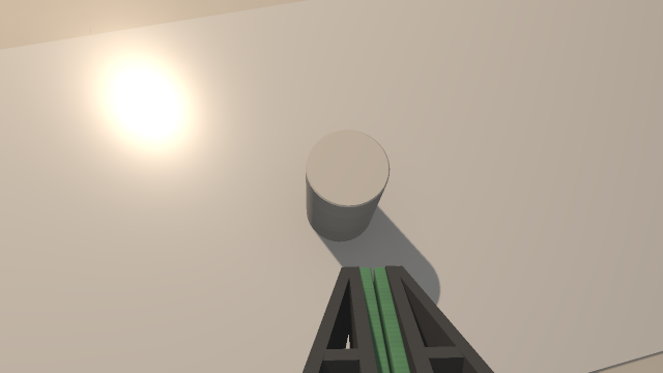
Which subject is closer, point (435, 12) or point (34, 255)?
point (34, 255)

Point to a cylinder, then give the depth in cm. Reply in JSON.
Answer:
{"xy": [344, 183], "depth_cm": 19.1}

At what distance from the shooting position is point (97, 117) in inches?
10.37

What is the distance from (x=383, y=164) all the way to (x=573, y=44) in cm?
19.1

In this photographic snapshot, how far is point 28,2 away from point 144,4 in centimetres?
7.3

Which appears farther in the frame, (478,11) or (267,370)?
(478,11)

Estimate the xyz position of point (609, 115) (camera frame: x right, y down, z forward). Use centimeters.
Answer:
(17.2, -4.4, 28.0)

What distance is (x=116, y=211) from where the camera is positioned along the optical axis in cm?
24.4

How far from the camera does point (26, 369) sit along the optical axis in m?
0.21

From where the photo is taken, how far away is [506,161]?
0.27 meters

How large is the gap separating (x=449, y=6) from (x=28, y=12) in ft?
0.90

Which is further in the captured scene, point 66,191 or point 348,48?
point 348,48

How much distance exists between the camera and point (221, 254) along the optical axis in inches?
9.38

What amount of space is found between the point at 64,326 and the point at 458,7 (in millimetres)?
299

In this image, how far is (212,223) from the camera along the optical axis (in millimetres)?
244

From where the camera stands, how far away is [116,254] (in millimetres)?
236

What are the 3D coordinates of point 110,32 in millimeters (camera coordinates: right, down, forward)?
(-139, -97, 285)

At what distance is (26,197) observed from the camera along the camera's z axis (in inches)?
9.63
